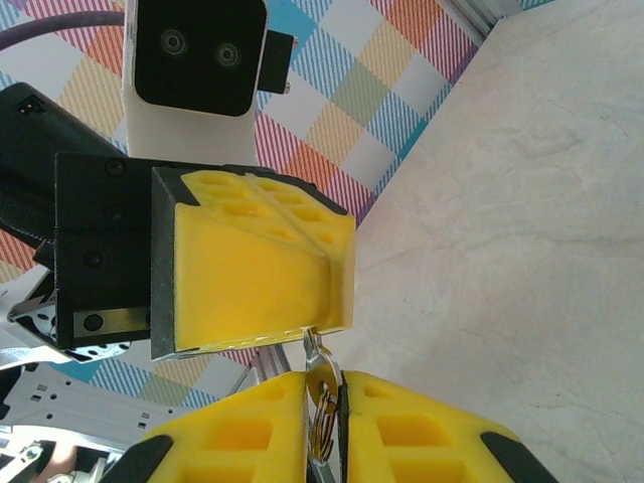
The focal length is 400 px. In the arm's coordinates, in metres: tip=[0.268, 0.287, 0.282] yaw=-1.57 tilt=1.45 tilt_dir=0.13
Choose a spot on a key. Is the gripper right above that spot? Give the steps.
Key: pixel (320, 396)
Spot straight below the gripper: (323, 391)
Error right in the picture ≈ 0.003 m
Error up in the picture ≈ -0.005 m
Picture right, in the arm's axes = (cos(yaw), sin(yaw)) = (cos(-1.57), sin(-1.57)) = (0.001, -1.000)
Picture up, in the arm's axes = (-sin(yaw), cos(yaw)) = (1.000, 0.001)
Move = error right · picture right + error up · picture up = 0.003 · (0.001, -1.000) + (-0.005) · (1.000, 0.001) = (-0.005, -0.003) m
Goal = tip + move = (0.268, 0.287) + (-0.005, -0.003) = (0.263, 0.284) m
Length of the move = √((-0.005)² + (-0.003)²) = 0.006 m
Lined up (within 0.02 m)? 0.006 < 0.02, so yes
